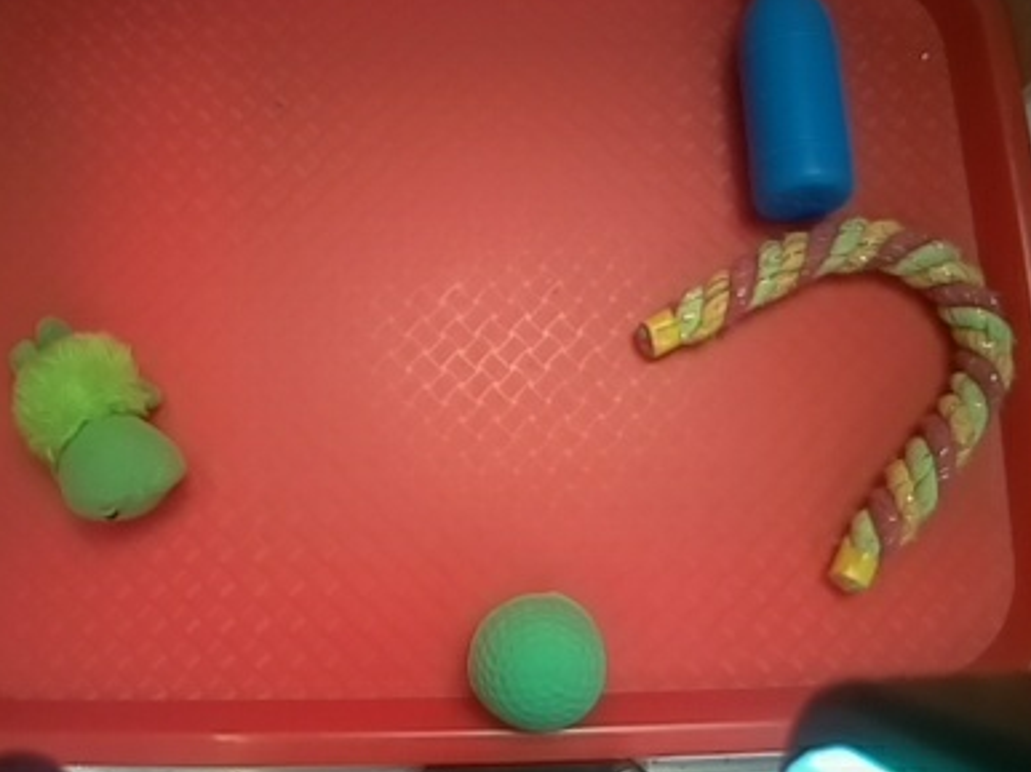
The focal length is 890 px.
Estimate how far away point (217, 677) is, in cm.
28.5
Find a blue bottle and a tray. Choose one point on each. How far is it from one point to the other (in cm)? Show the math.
Blue bottle: pixel (797, 70), depth ≈ 28.3 cm
Tray: pixel (447, 727), depth ≈ 27.0 cm
Difference across the image ≈ 23.9 cm
Depth difference = 28.3 − 27.0 = 1.3 cm
Straight-line distance = √(difference across the image² + depth difference²) = √(23.9² + 1.3²) = 23.9 cm
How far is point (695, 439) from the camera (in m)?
0.29
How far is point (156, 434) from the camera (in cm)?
27.5
